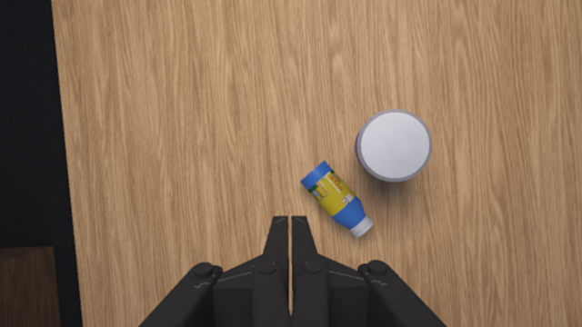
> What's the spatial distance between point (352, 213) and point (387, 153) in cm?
10.6 cm.
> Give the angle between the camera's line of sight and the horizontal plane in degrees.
81°.
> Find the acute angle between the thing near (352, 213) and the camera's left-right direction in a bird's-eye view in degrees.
48°.
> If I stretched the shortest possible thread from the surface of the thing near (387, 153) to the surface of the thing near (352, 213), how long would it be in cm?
3.0 cm.
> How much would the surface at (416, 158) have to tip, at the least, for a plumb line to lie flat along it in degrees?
90°.
